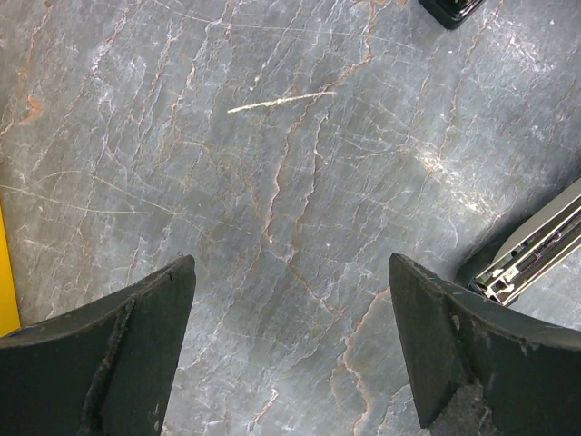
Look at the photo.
| the thin pale scratch @ (x=277, y=102) lateral offset from jaws | 9 mm to the left |
| gripper approach distance the thin pale scratch @ (x=277, y=102) | 122 mm |
